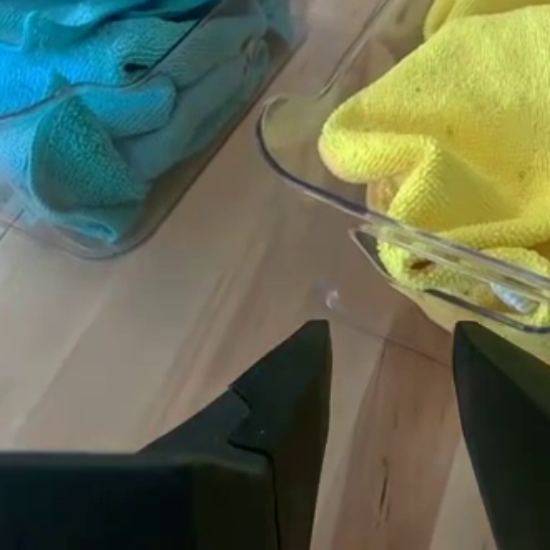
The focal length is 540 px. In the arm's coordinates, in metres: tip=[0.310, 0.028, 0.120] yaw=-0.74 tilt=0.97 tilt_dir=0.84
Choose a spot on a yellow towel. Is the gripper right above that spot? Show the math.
Yellow towel: at (539, 142)
Where the gripper would land: (385, 491)
Gap right in the picture ≈ 0.058 m
Gap up in the picture ≈ 0.099 m
Picture right, in the arm's axes = (cos(yaw), sin(yaw)) = (cos(-0.74), sin(-0.74)) = (0.738, -0.674)
Picture up, in the arm's axes = (-sin(yaw), cos(yaw)) = (0.674, 0.738)
Move = gap right × picture right + gap up × picture up = 0.058 × (0.738, -0.674) + 0.099 × (0.674, 0.738) = (0.110, 0.034) m
New position = tip + move = (0.310, 0.028) + (0.110, 0.034) = (0.420, 0.062) m
Length of the move = √(0.110² + 0.034²) = 0.115 m
Lined up (within 0.02 m)? 0.115 ≥ 0.02, so no
